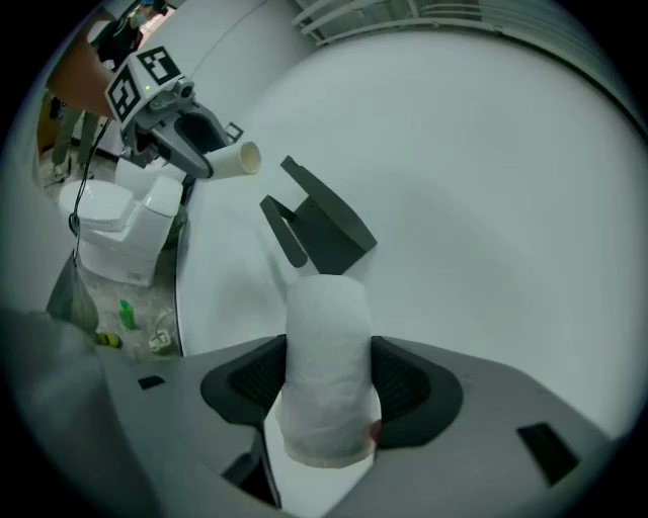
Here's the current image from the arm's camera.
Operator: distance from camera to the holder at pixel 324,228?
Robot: 25.7 centimetres
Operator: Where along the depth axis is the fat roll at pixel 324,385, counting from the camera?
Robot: 6.9 centimetres
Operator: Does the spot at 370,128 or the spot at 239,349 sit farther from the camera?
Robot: the spot at 370,128
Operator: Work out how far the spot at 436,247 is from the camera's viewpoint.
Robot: 17.0 centimetres
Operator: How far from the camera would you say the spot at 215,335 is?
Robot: 38.5 centimetres
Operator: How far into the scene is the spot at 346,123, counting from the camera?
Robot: 30.0 centimetres
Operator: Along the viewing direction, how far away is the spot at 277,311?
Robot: 27.7 centimetres
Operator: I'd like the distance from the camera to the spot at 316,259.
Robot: 25.0 centimetres
